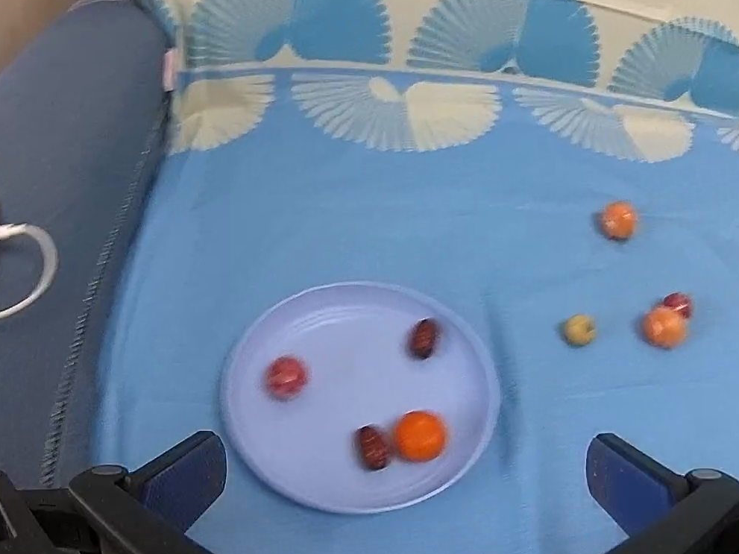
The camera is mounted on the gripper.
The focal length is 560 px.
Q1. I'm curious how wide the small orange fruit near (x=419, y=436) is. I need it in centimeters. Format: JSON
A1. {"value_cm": 3.5}

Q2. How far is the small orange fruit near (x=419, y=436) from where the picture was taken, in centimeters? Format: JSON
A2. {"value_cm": 37.1}

